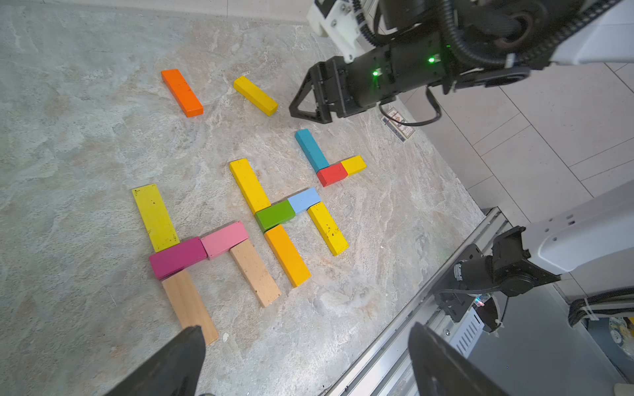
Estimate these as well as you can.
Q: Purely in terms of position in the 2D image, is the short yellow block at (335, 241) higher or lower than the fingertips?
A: higher
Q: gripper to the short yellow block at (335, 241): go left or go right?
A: right
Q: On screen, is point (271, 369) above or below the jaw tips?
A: below
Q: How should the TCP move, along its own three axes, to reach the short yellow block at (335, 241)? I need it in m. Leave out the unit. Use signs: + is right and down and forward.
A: (0.047, 0.130, 0.248)
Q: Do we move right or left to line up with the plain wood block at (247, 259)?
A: left
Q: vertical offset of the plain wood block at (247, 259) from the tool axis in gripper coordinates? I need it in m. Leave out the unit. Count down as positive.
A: 0.114
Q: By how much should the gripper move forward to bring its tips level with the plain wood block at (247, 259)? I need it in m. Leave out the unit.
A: 0.185
